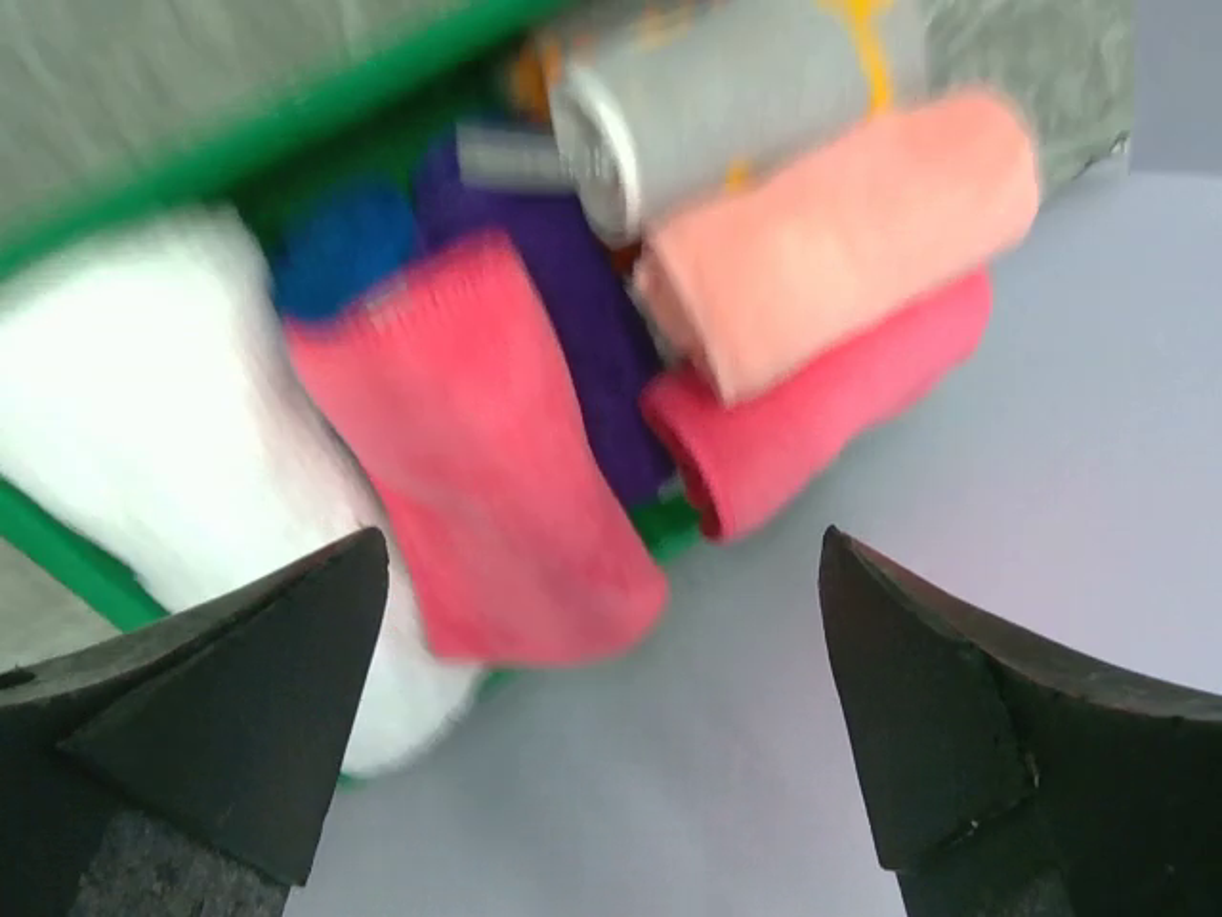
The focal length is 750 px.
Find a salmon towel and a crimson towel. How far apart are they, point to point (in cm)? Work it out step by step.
Salmon towel: at (841, 239), depth ≈ 25.4 cm
Crimson towel: at (478, 459), depth ≈ 22.8 cm
Gap in the image plane ≈ 13.9 cm
Depth gap = 25.4 - 22.8 = 2.6 cm
Straight-line distance = √(gap in the image plane² + depth gap²) = √(13.9² + 2.6²) = 14.1 cm
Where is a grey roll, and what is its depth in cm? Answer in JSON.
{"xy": [707, 96], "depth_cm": 23.7}
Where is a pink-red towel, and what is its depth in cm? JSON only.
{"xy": [821, 411], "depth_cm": 29.1}
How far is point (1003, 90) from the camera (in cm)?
42.2
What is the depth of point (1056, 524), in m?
0.331
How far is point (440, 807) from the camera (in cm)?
36.4
